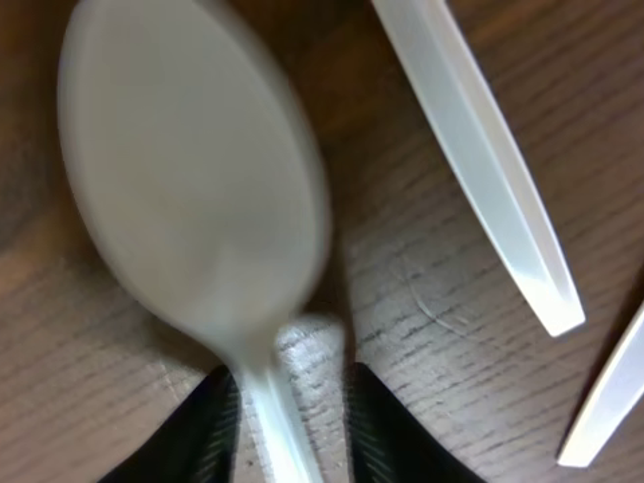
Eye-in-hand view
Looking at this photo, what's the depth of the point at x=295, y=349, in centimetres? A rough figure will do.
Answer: It's roughly 10 centimetres from the lens.
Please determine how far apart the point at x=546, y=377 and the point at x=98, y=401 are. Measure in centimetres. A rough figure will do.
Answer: The distance is about 10 centimetres.
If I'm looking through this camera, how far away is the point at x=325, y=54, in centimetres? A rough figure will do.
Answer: I'd estimate 7 centimetres.
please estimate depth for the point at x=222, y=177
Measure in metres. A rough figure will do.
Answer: About 0.07 metres from the camera.
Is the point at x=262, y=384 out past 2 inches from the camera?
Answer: yep
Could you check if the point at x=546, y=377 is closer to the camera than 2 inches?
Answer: nope
